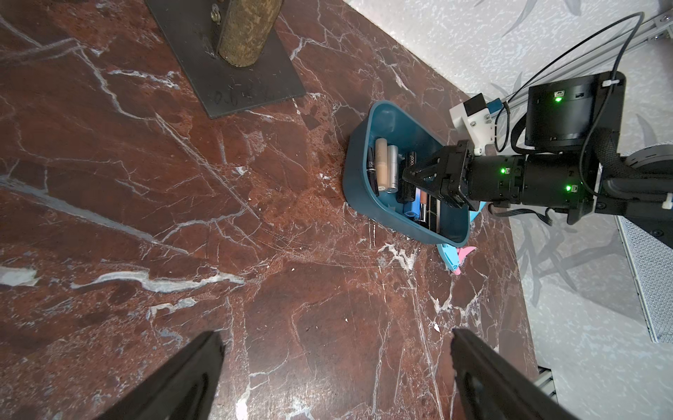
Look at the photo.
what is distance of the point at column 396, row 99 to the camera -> 480 mm.
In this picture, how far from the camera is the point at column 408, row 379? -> 344 mm.
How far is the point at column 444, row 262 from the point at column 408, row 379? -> 206 mm.
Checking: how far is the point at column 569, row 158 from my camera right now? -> 245 mm.
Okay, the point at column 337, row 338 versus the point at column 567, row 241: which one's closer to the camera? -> The point at column 337, row 338.
